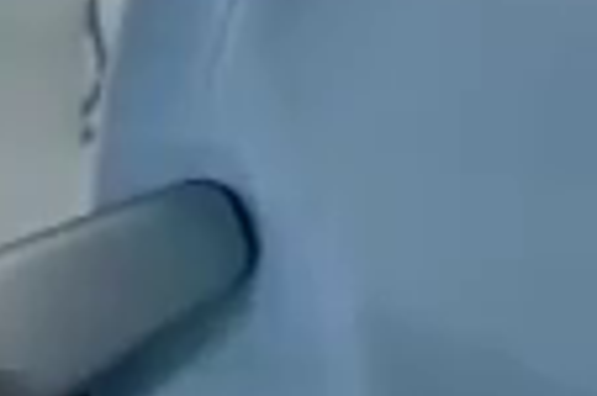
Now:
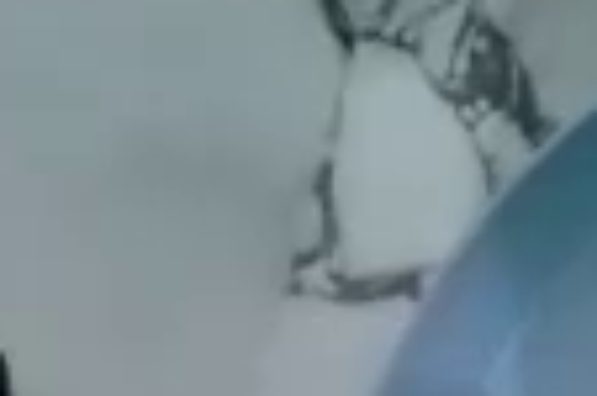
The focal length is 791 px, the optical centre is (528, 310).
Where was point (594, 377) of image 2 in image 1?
[321, 79]
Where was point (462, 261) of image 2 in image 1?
out of view
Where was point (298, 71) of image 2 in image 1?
out of view
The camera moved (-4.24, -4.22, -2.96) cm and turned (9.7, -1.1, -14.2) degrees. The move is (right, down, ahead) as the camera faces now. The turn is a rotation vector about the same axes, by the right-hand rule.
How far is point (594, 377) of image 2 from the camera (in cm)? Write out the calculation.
Same point in image 1: (321, 79)
Lens distortion: too large to triangulate
Depth: about 18.0 cm
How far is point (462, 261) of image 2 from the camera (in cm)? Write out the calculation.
Same point in image 1: out of view, so can't triangulate
Depth: about 18.1 cm
